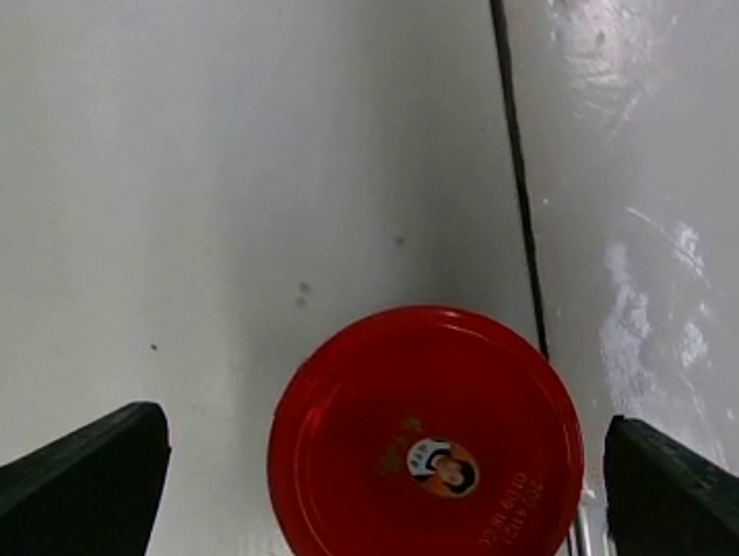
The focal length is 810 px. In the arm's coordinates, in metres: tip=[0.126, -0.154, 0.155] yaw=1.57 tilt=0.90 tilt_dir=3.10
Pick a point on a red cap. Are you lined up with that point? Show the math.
Red cap: pixel (426, 464)
Spot straight below the gripper: (382, 424)
Gap right in the image ≈ 0.009 m
Gap up in the image ≈ -0.008 m
Image right, in the arm's axes = (cos(yaw), sin(yaw)) = (cos(1.57), sin(1.57)) = (0.001, 1.000)
Image up, in the arm's axes = (-sin(yaw), cos(yaw)) = (-1.000, 0.001)
Move = gap right · image right + gap up · image up = 0.009 · (0.001, 1.000) + (-0.008) · (-1.000, 0.001) = (0.008, 0.009) m
Goal = tip + move = (0.126, -0.154) + (0.008, 0.009) = (0.134, -0.145) m
Length of the move = √(0.008² + 0.009²) = 0.012 m
Lined up (within 0.02 m)? 0.012 < 0.02, so yes
